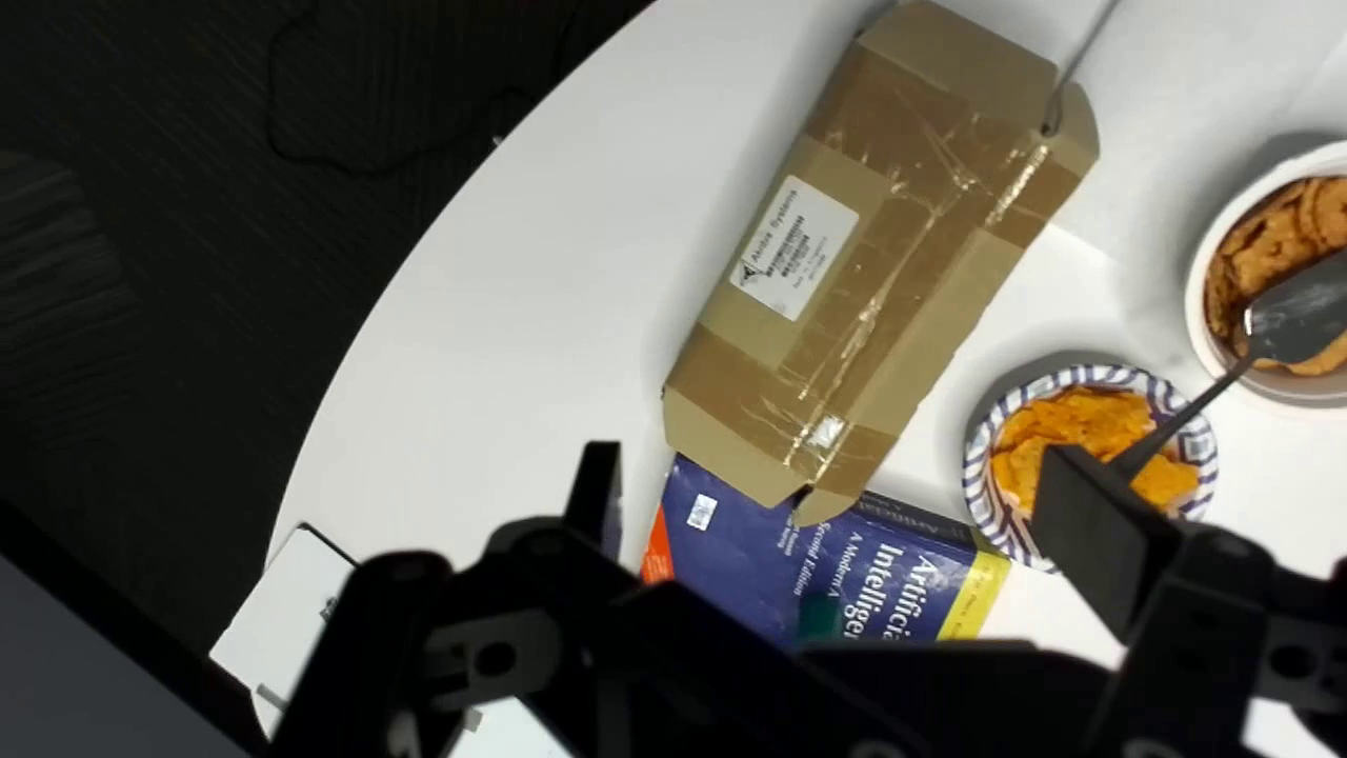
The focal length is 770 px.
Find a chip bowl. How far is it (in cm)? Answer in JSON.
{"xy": [998, 519], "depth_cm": 52.8}
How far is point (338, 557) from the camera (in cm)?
68.4
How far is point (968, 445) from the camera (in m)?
0.517
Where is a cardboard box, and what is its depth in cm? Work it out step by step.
Pixel: (923, 182)
Endpoints: (727, 481), (1011, 43)
Apparent size = √((1011 − 727)² + (481 − 43)²) = 522 px
True size ≈ 31.2 cm
Depth = focal length × true size ÷ apparent size = 770 × 31.2 ÷ 522 = 46.0 cm
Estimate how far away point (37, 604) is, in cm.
167.9
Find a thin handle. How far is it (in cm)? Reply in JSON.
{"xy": [1148, 445], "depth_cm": 44.6}
